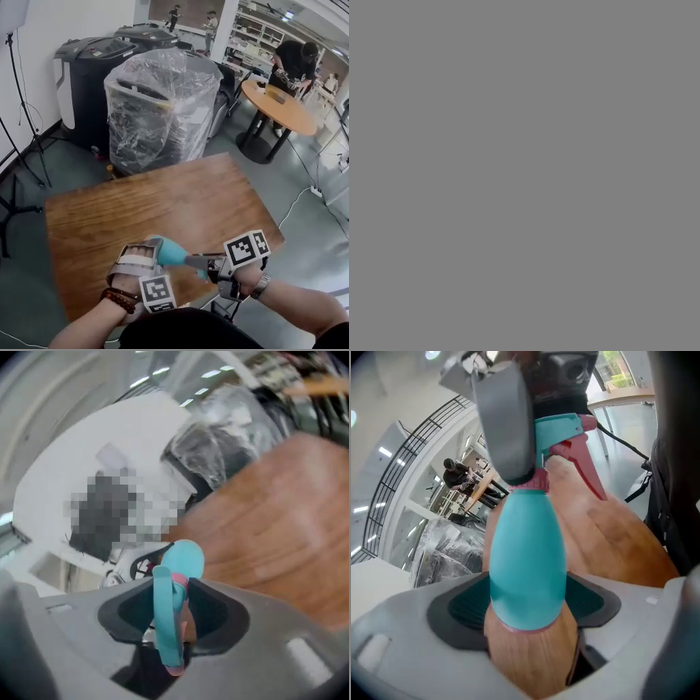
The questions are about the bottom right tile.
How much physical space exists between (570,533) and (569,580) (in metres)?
0.21

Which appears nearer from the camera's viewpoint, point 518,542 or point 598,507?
point 518,542

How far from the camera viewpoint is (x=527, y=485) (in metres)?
0.07

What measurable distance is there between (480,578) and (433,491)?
4907 mm

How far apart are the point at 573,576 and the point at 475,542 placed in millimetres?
729

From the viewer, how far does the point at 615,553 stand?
0.549ft

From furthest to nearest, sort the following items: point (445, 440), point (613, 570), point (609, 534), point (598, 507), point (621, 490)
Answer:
1. point (445, 440)
2. point (621, 490)
3. point (598, 507)
4. point (609, 534)
5. point (613, 570)

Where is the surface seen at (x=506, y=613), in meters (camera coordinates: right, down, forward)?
(-0.016, 0.072, 0.069)

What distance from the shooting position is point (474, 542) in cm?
67.1

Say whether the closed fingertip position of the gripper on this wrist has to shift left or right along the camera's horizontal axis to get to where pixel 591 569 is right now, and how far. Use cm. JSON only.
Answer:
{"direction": "right", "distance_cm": 13.1}

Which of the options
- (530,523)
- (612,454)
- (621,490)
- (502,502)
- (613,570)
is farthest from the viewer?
(612,454)

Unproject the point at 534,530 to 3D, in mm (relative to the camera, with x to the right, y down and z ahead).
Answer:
(6, 3, 64)

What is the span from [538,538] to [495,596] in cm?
6.0

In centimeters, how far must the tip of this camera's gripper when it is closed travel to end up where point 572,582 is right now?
5.1

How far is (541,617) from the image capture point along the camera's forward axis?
0.212 ft

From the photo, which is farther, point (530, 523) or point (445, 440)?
point (445, 440)

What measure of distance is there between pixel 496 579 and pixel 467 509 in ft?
5.48

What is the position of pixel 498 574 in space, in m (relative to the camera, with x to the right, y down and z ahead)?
(-0.020, 0.036, 0.069)

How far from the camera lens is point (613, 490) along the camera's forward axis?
847 millimetres

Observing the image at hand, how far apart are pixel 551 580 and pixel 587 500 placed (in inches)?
10.91

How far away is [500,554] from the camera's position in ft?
0.23

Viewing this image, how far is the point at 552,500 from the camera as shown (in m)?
0.35

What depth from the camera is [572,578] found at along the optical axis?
0.07 m

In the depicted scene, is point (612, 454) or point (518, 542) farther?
point (612, 454)

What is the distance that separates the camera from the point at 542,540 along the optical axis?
6.4 cm

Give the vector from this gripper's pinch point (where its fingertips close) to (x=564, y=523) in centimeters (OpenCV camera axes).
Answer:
(10.2, -5.7, 17.3)

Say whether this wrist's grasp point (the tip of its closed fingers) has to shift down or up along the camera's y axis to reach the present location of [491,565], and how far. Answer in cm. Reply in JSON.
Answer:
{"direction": "up", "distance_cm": 1.9}
